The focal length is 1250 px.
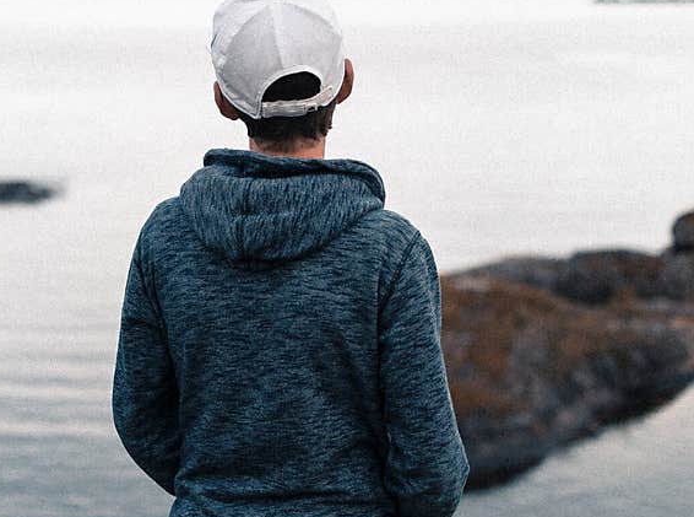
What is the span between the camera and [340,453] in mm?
1427

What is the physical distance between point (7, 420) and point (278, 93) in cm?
2990

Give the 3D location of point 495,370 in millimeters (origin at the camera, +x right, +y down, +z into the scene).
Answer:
(2271, 1706, 19262)

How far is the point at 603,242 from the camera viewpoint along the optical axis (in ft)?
122

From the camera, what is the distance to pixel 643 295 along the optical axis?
23888mm

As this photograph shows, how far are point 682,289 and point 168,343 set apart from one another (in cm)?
2343

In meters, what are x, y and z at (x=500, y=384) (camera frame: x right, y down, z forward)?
(2.38, 1.96, 19.51)

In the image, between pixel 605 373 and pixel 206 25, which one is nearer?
pixel 206 25

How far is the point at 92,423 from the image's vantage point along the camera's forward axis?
31.0m

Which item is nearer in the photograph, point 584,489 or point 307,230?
point 307,230

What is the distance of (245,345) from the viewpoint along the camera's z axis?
1.40m

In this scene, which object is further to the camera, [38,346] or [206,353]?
[38,346]

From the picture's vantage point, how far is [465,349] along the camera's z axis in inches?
760

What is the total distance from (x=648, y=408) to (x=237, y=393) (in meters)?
21.9

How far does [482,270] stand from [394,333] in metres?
22.7

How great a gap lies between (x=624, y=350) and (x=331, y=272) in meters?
21.1

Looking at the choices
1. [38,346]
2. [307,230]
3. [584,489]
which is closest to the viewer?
[307,230]

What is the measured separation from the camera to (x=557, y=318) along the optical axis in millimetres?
20763

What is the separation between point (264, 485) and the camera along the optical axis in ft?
4.67

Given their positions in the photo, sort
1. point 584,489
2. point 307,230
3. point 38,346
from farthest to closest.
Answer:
1. point 38,346
2. point 584,489
3. point 307,230

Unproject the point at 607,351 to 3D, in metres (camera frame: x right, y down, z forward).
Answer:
(4.39, 1.58, 21.43)

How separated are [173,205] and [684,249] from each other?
2436 centimetres

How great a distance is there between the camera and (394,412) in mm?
1420
